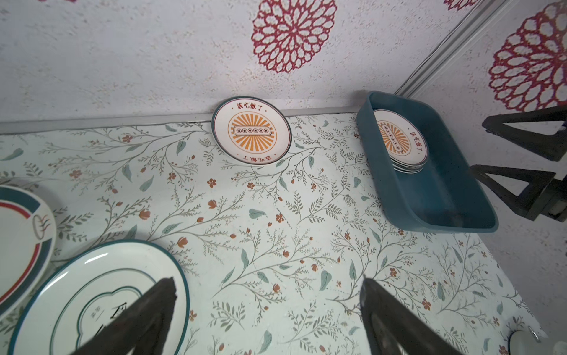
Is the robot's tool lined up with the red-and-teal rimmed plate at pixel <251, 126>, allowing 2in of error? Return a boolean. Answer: true
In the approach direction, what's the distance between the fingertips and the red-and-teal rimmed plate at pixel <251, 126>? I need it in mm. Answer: 393
